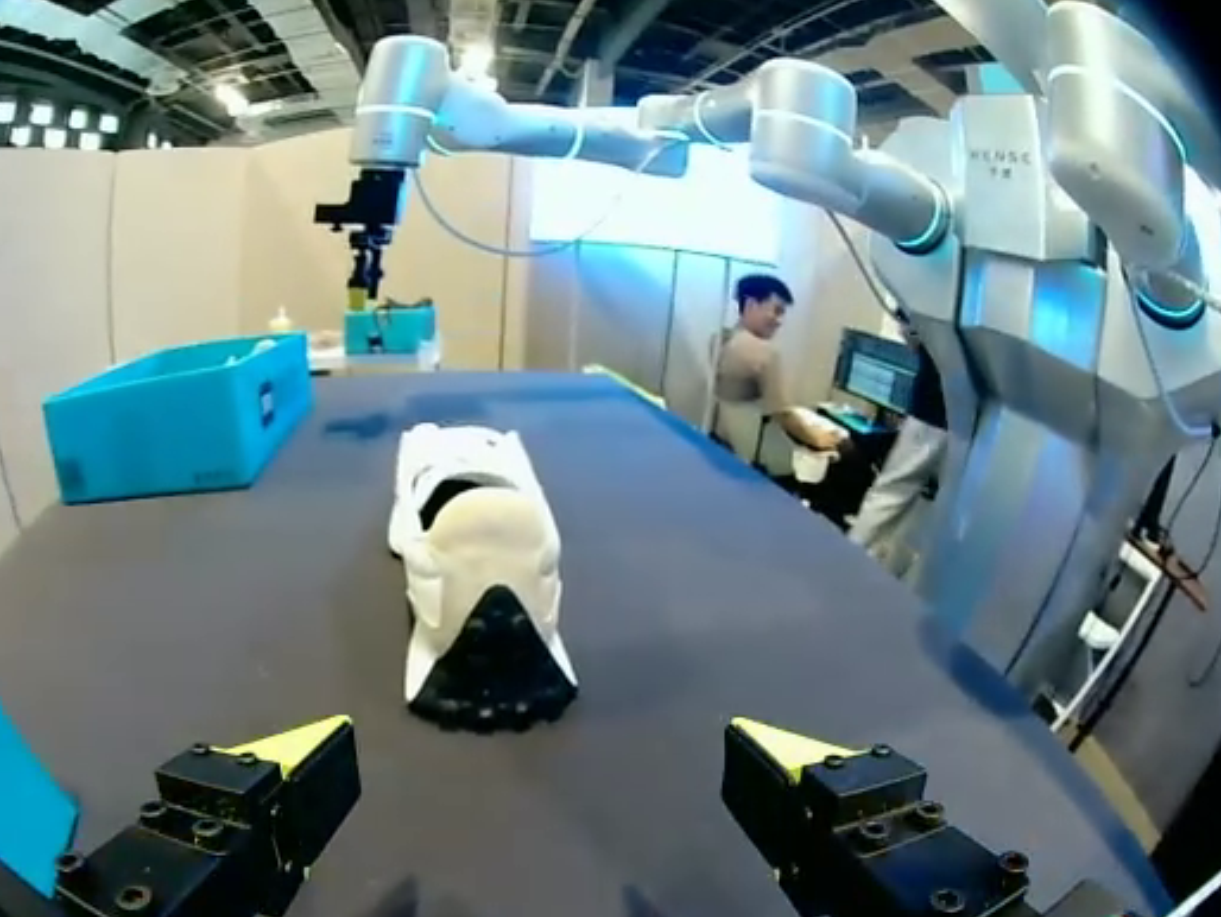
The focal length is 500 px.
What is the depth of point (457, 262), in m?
2.171
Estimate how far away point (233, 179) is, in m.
1.827
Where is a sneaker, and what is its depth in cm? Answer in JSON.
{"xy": [473, 552], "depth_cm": 21.9}
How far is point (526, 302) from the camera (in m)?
2.272
